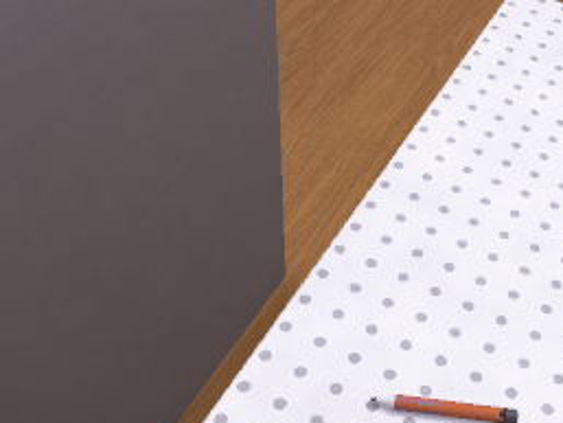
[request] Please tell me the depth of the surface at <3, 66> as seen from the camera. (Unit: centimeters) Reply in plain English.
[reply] I'd estimate 63.0cm.
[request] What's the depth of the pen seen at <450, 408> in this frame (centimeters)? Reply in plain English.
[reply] It's about 40.6cm away.
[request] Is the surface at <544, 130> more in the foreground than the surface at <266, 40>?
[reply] Yes
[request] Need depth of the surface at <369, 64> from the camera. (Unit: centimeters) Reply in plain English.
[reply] I'd estimate 187.3cm.
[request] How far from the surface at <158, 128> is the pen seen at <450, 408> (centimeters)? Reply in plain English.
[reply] About 54.1cm.
